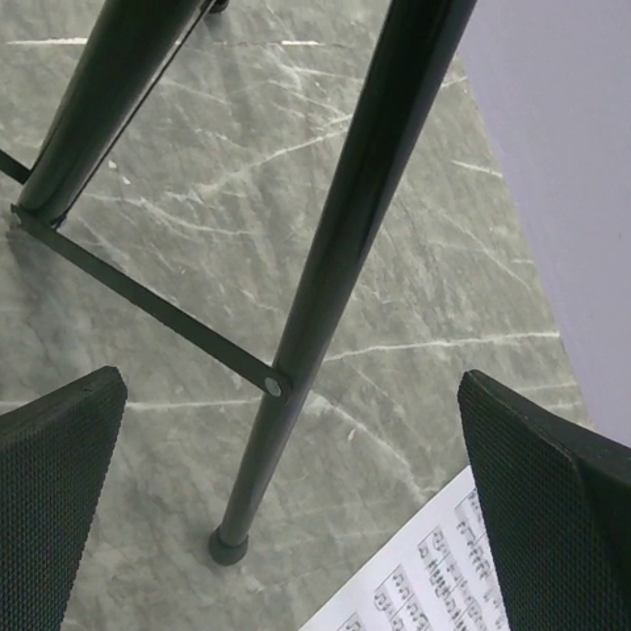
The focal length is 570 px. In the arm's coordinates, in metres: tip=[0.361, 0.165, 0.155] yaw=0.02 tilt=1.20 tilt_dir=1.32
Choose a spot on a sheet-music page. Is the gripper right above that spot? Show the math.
Sheet-music page: pixel (423, 588)
Where the gripper would land: (115, 417)
Error right in the picture ≈ 0.201 m
Error up in the picture ≈ -0.100 m
Picture right, in the arm's axes = (cos(yaw), sin(yaw)) = (cos(0.02), sin(0.02)) = (1.000, 0.020)
Picture up, in the arm's axes = (-sin(yaw), cos(yaw)) = (-0.020, 1.000)
Move = error right × picture right + error up × picture up = 0.201 × (1.000, 0.020) + (-0.100) × (-0.020, 1.000) = (0.203, -0.096) m
Target = tip + move = (0.361, 0.165) + (0.203, -0.096) = (0.564, 0.069) m
Length of the move = √(0.203² + (-0.096)²) = 0.225 m
Lined up (within 0.02 m)? 0.225 ≥ 0.02, so no
